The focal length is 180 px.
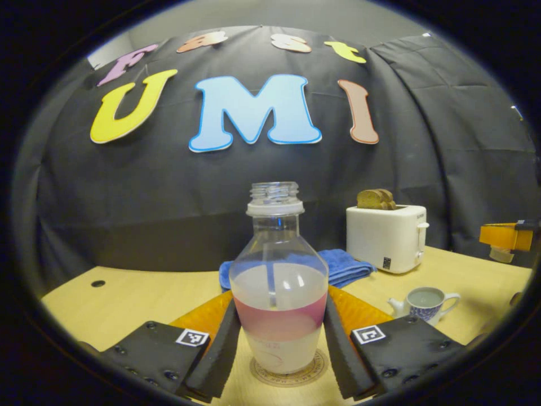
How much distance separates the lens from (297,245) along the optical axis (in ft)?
0.331

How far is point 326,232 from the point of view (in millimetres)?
520

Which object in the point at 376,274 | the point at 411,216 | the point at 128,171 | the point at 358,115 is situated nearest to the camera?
the point at 411,216

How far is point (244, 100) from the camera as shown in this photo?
0.463m

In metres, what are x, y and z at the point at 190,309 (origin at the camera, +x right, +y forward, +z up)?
(-0.162, 0.275, -0.239)

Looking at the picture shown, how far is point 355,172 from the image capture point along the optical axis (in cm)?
52.7

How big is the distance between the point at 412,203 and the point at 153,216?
936 mm

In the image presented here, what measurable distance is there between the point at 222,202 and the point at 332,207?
1.046ft

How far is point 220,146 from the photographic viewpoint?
18.11 inches

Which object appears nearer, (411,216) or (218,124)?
(411,216)

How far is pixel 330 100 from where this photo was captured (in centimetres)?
50.9

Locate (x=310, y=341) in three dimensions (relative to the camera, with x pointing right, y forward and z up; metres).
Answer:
(0.030, 0.096, -0.120)

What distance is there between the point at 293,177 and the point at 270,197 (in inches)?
15.99

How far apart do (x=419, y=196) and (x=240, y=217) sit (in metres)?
0.735

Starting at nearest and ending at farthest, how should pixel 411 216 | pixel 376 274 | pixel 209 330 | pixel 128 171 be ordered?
pixel 209 330, pixel 411 216, pixel 376 274, pixel 128 171

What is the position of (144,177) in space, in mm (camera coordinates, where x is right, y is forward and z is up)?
(-370, 430, 88)

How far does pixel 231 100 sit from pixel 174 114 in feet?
0.596

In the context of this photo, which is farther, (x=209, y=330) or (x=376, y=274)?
(x=376, y=274)

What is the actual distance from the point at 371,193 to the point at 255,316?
1.411 feet

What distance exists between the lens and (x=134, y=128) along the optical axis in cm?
41.3

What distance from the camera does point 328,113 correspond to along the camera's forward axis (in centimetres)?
50.8

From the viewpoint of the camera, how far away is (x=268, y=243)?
3.92 inches

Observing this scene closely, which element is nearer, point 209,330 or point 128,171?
point 209,330
